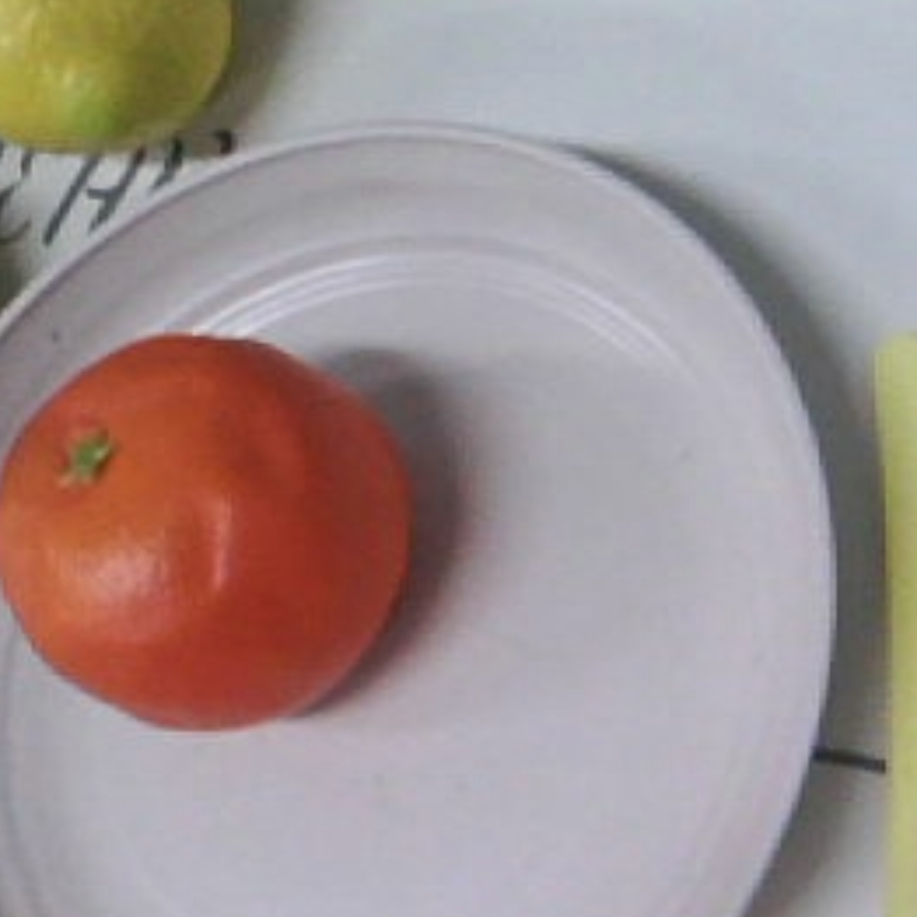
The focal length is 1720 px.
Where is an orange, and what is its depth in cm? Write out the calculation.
Pixel: (201, 498)
Edge pixels: (19, 438), (383, 620)
Apparent span = √((383 − 19)² + (620 − 438)²) = 407 px
Real span ≈ 6.6 cm
Distance = focal length × real span ÷ apparent span = 1720 × 6.6 ÷ 407 = 27.9 cm
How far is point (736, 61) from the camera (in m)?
0.329
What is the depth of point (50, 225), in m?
0.374
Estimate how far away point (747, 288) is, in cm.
31.8
